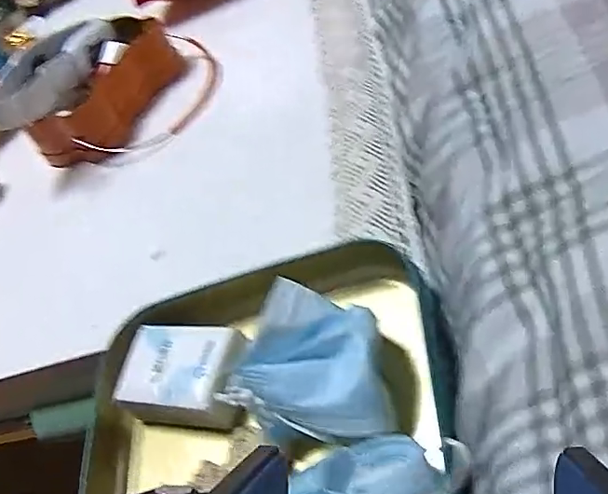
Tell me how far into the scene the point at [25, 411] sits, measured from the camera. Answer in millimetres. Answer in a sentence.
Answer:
The distance between the lens and the point at [25, 411] is 551 mm.
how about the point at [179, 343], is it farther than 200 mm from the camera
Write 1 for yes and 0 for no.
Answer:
1
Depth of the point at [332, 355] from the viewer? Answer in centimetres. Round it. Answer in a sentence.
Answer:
The point at [332, 355] has a depth from the camera of 32 cm.
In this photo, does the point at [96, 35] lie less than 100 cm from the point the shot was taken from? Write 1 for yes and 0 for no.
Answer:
1
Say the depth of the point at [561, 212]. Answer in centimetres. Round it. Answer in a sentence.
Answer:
The estimated depth of the point at [561, 212] from the camera is 27 cm.
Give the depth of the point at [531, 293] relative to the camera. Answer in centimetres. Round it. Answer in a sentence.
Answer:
The point at [531, 293] sits 27 cm from the camera.
